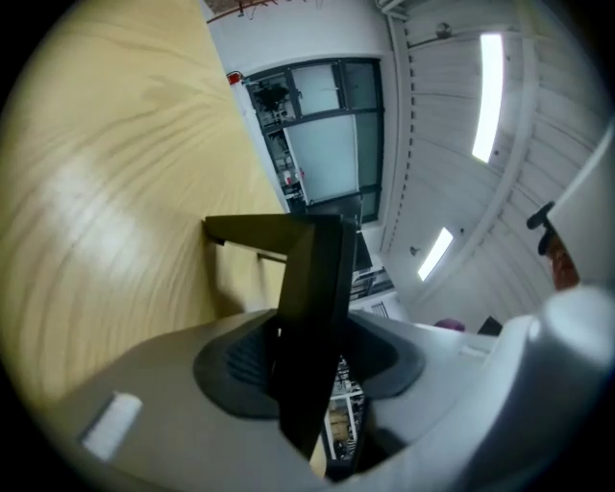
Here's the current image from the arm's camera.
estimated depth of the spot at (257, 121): 172.2 centimetres.
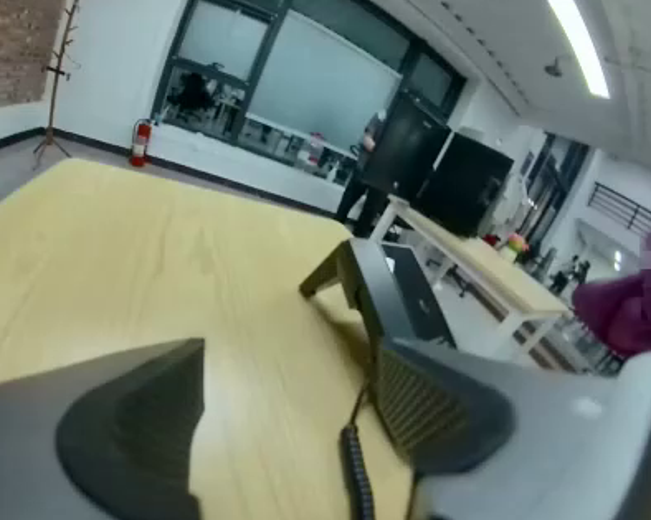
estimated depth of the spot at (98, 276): 16.1 centimetres.
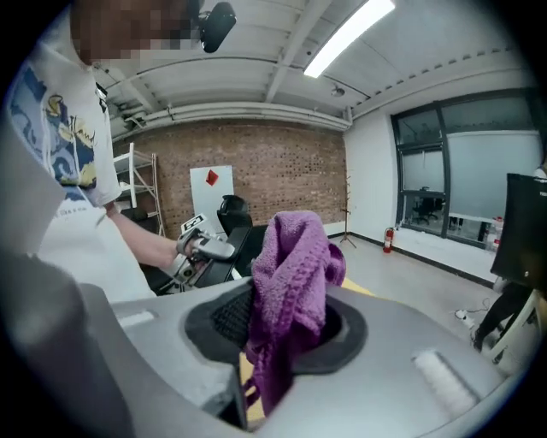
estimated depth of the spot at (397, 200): 180.5 centimetres.
